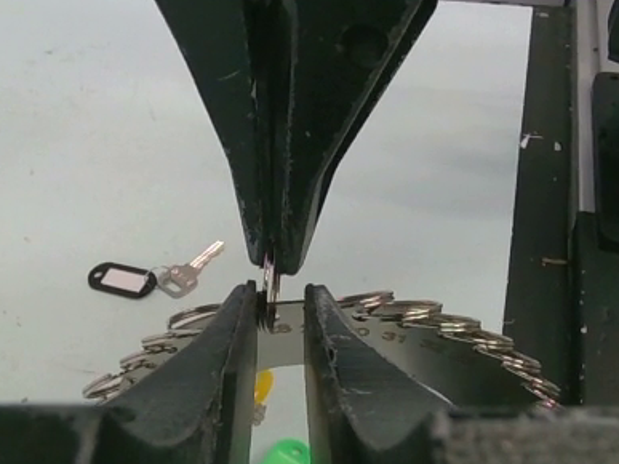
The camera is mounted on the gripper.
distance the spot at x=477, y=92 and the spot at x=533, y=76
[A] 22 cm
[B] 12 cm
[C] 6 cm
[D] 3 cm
C
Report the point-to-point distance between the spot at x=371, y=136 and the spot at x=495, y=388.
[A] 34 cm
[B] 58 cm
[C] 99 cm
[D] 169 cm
A
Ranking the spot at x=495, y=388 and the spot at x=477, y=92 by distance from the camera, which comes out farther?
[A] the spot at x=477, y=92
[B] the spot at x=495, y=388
A
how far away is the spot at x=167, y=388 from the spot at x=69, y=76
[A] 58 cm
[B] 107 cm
A
